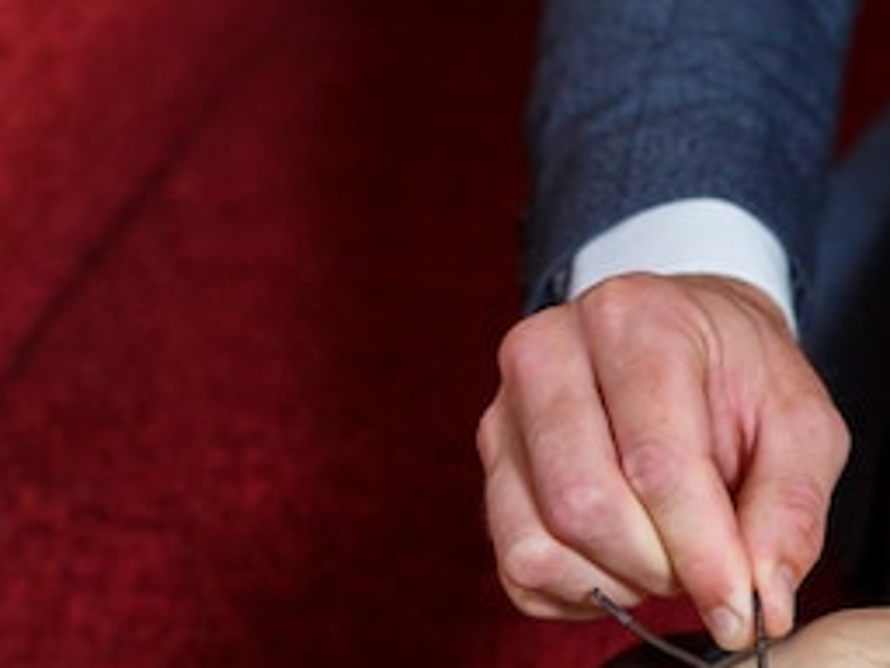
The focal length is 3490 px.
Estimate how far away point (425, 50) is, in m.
1.41
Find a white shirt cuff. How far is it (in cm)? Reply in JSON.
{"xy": [690, 248], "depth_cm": 106.3}
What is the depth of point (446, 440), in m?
1.19
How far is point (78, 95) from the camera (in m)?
1.28
